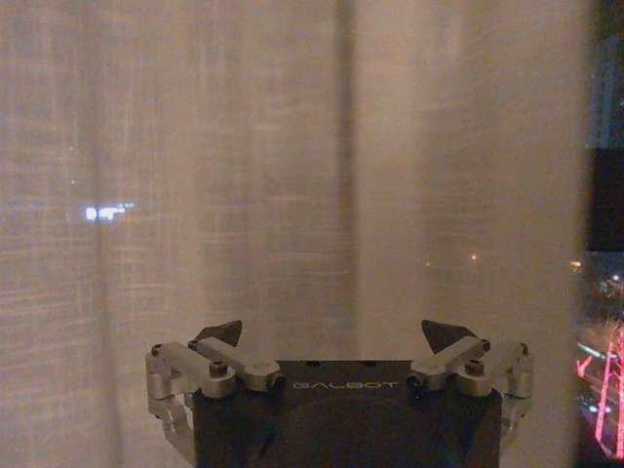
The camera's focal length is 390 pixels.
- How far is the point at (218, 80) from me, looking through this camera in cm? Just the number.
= 43.5
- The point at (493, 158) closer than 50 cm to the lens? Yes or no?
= Yes.
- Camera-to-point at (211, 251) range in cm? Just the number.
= 45.5
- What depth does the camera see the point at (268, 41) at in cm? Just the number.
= 47.8
